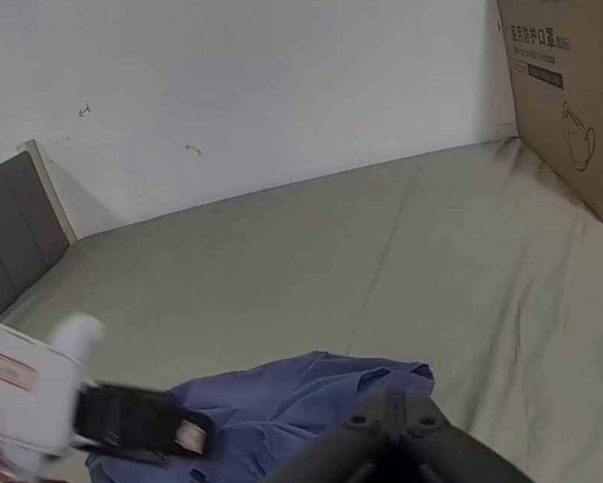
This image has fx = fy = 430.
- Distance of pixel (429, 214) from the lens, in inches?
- 31.0 in
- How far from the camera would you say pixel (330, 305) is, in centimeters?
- 62.8 cm
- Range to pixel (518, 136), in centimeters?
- 105.3 cm
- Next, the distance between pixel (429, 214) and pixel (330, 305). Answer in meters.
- 0.294 m
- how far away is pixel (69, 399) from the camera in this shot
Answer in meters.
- 0.246 m
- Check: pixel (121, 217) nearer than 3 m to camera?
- Yes
